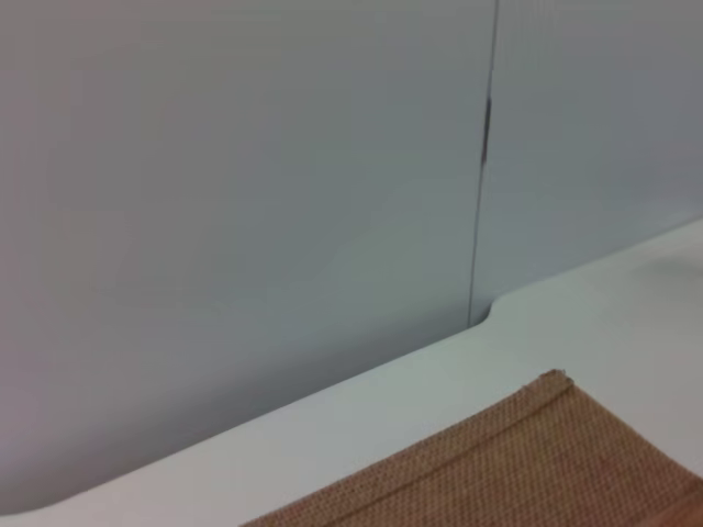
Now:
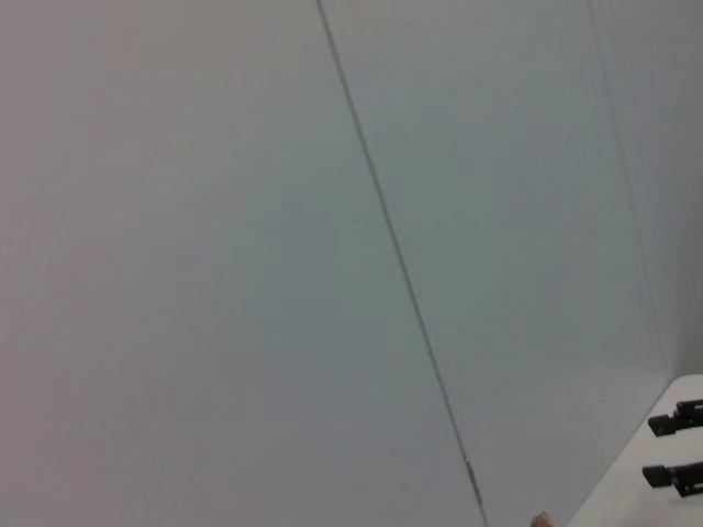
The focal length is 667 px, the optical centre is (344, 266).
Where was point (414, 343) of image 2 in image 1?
out of view
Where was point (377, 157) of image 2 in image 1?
out of view
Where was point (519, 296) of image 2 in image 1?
out of view
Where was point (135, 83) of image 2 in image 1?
out of view
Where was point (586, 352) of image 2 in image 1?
[648, 99]
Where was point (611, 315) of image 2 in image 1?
[686, 81]
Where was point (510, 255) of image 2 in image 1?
out of view
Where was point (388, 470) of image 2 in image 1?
[401, 26]
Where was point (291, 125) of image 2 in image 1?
out of view
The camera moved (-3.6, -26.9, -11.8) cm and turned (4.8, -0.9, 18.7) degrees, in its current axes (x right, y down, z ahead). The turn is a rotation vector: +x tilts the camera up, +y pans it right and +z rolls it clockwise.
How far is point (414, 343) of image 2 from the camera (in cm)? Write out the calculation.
Match in image 1: out of view, so can't triangulate
Depth by eye ~ 54.0 cm
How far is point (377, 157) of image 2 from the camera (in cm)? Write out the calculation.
Match in image 1: out of view, so can't triangulate
Depth by eye ~ 51.3 cm
